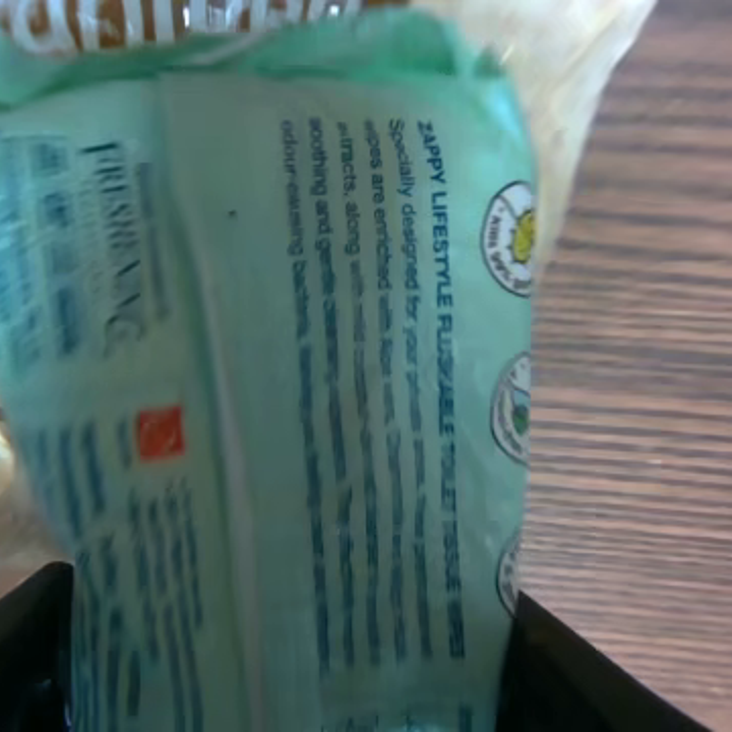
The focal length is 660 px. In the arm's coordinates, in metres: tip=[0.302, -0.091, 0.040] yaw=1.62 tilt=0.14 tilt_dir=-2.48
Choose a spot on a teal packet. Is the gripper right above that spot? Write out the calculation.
Teal packet: pixel (236, 212)
Going straight down, the gripper lands at: (265, 601)
Gap right in the picture: about -0.003 m
Gap up in the picture: about 0.054 m
Picture right, in the arm's axes = (cos(yaw), sin(yaw)) = (cos(1.62), sin(1.62)) = (-0.049, 0.999)
Picture up, in the arm's axes = (-sin(yaw), cos(yaw)) = (-0.999, -0.049)
Move = gap right * picture right + gap up * picture up = -0.003 * (-0.049, 0.999) + 0.054 * (-0.999, -0.049) = (-0.054, -0.006) m
New position = tip + move = (0.302, -0.091) + (-0.054, -0.006) = (0.248, -0.097) m
Distance to move = sqrt((-0.054)^2 + (-0.006)^2) = 0.054 m
Lined up (within 0.02 m)? 0.054 >= 0.02, so no
